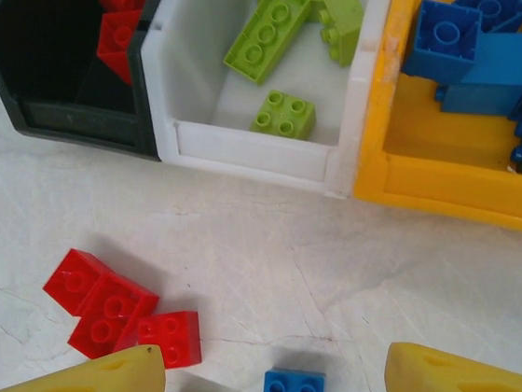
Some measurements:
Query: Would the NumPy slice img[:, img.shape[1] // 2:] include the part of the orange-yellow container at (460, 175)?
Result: yes
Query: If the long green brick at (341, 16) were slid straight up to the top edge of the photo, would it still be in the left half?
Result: no
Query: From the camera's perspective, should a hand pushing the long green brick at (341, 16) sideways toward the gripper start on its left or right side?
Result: right
